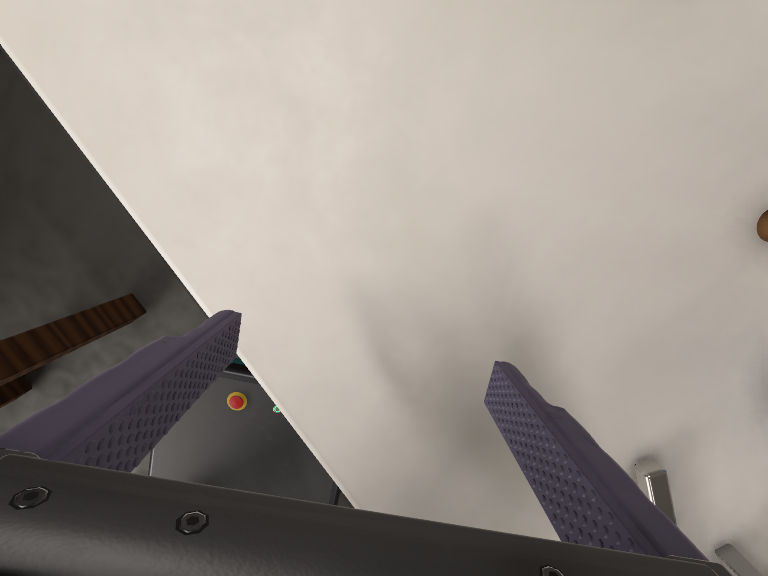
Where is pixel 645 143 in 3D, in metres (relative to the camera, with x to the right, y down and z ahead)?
(0.256, -0.141, 0.394)

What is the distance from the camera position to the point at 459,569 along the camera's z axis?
6.4 centimetres

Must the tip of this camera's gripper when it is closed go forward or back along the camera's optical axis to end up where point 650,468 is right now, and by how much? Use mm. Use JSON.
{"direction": "forward", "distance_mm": 242}

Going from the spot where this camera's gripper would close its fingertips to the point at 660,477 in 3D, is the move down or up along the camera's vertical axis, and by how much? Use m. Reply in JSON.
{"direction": "down", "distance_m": 0.171}

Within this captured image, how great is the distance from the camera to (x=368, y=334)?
0.426 meters

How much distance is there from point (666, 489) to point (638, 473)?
0.029 metres

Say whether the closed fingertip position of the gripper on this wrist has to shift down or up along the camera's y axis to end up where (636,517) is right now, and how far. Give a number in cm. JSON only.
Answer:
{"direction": "down", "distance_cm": 2.2}

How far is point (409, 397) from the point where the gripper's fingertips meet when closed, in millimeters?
254

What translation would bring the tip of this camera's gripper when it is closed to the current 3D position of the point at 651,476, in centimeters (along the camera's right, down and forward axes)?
(30.1, 17.0, 23.5)

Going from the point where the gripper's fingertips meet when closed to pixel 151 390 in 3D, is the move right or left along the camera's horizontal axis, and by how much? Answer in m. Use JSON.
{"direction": "left", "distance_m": 0.059}

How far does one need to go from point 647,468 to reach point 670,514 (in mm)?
59

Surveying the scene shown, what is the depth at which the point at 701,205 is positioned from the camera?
407 millimetres

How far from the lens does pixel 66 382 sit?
1.229 m

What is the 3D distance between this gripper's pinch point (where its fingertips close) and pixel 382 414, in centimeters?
26.2

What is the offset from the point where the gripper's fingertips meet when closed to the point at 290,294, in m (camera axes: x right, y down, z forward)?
(-0.088, -0.029, 0.211)

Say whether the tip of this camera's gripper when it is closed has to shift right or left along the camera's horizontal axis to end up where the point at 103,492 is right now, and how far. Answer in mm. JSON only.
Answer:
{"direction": "left", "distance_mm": 36}

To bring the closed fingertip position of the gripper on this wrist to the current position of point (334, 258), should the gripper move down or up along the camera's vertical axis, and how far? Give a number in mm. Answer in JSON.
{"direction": "up", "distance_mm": 66}

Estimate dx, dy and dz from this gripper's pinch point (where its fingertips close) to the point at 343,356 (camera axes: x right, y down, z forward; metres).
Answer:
(-0.034, 0.037, 0.226)

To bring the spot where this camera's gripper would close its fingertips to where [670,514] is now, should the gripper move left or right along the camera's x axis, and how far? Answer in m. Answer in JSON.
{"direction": "right", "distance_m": 0.329}

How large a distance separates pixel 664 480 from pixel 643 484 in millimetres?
21
